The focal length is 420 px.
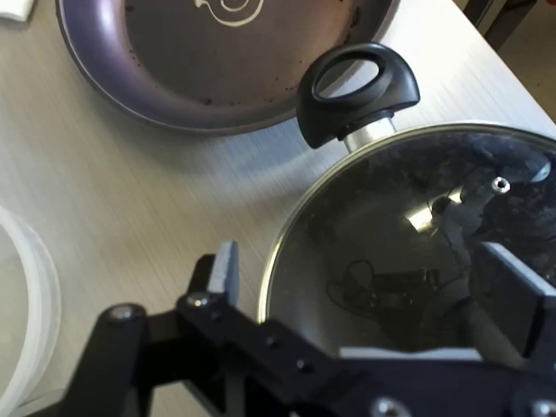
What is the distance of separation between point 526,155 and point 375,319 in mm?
134

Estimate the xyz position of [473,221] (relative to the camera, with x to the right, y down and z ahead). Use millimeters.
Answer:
(116, 8, 254)

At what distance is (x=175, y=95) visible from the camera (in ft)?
1.38

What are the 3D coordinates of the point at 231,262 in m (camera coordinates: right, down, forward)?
(-0.015, 0.018, 0.141)

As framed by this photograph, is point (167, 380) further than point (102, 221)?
No

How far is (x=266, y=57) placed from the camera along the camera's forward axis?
0.41 meters

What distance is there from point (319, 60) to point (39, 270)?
303 millimetres

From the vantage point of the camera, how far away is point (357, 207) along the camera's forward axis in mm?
275

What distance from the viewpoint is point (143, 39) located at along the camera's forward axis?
0.43 meters

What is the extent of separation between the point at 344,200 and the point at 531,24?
4.669 feet

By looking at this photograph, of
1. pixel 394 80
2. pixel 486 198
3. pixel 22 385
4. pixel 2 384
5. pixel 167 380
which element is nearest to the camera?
pixel 167 380

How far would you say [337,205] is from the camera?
0.916ft

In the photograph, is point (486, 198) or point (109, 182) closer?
point (486, 198)

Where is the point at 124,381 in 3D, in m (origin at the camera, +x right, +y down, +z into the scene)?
(-0.031, 0.035, 0.086)

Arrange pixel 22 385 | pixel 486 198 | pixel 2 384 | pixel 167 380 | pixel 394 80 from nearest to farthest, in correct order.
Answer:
pixel 167 380 → pixel 486 198 → pixel 394 80 → pixel 22 385 → pixel 2 384

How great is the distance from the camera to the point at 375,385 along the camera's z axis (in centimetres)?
7.8

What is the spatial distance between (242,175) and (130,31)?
193mm

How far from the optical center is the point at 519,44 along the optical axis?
134.2cm

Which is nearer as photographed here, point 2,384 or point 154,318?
point 154,318

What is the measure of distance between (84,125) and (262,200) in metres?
0.20

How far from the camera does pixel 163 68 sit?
42.5 cm

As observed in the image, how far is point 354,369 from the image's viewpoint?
0.299ft

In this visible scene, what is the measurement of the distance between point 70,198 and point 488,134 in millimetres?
380
